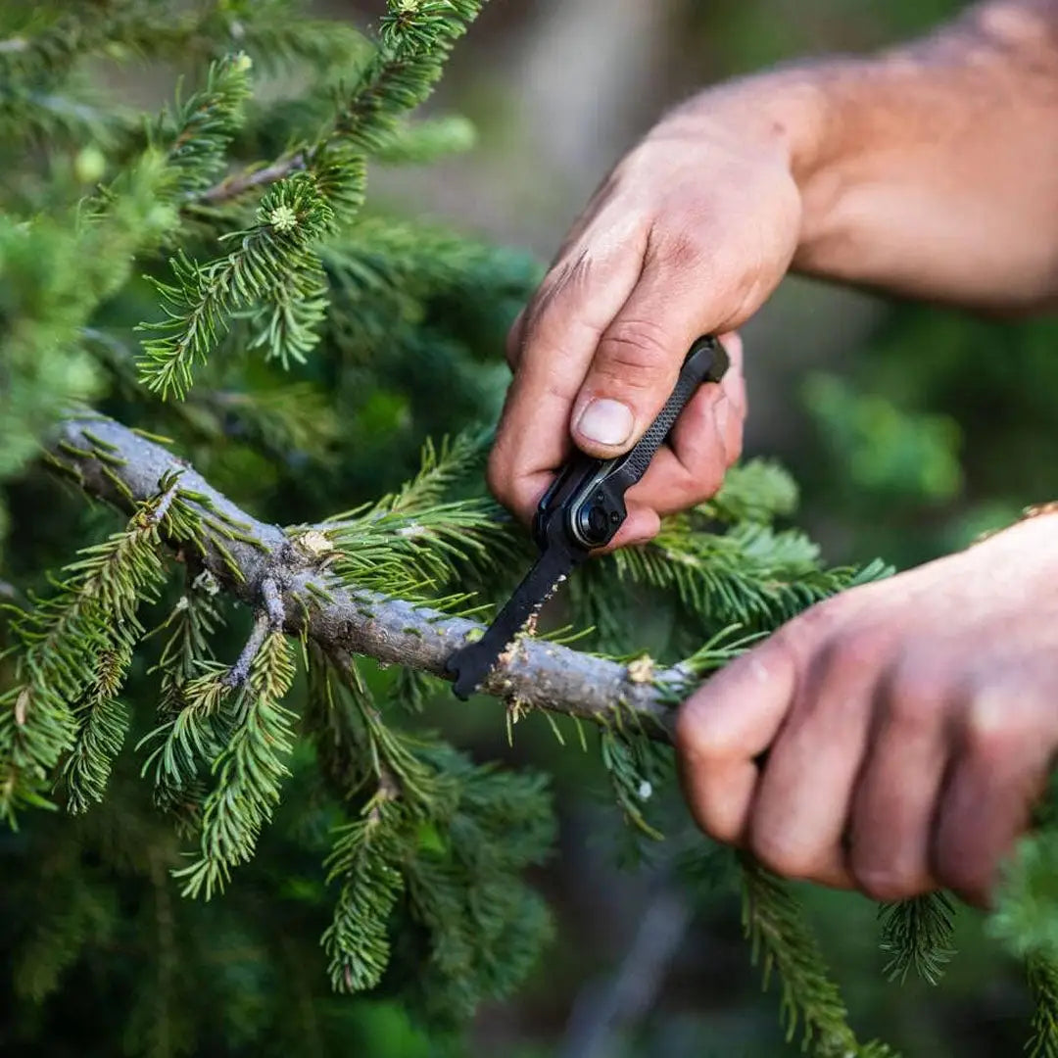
What's the distance between the folding knife at (x=582, y=520) and the spot at pixel (x=738, y=208)?
14.4 cm
What's the distance between the spot at pixel (x=512, y=473) and the spot at pixel (x=1019, y=801)?
21.1 cm
What's the camera's distance to the spot at pixel (x=1019, y=801)?
47.9 cm
Along the viewing direction, how far away is the folding knife?
57.8 cm
